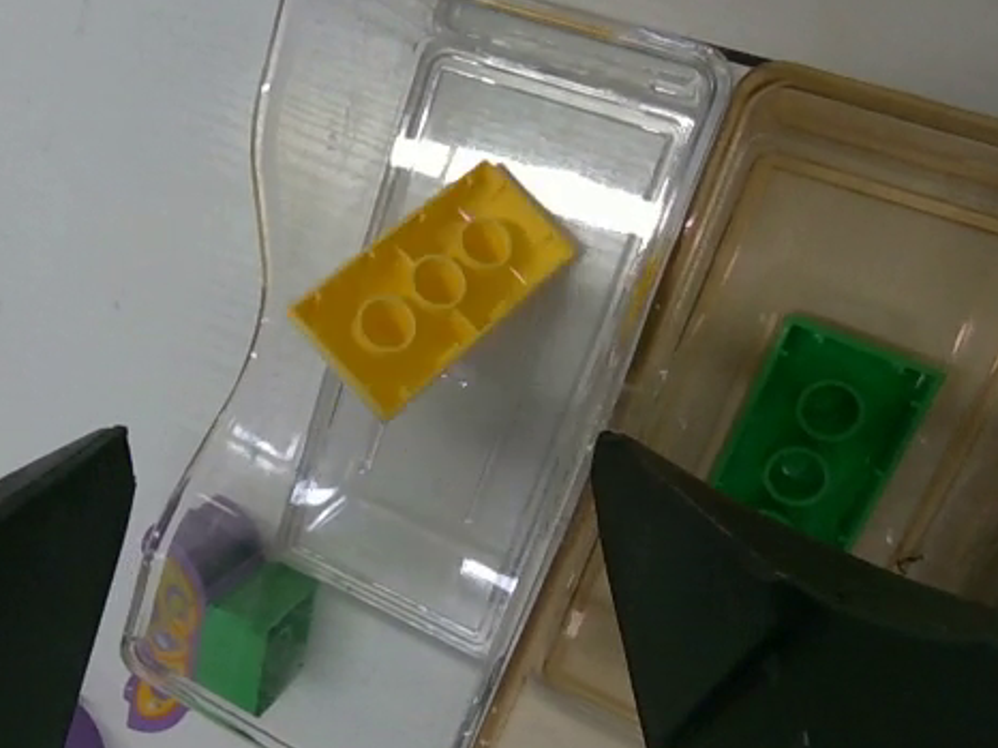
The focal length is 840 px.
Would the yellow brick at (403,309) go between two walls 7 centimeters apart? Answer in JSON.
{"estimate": true}

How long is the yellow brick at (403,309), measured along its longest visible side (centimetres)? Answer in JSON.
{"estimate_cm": 5.7}

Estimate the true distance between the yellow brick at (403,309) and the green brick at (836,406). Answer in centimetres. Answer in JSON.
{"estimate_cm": 9.5}

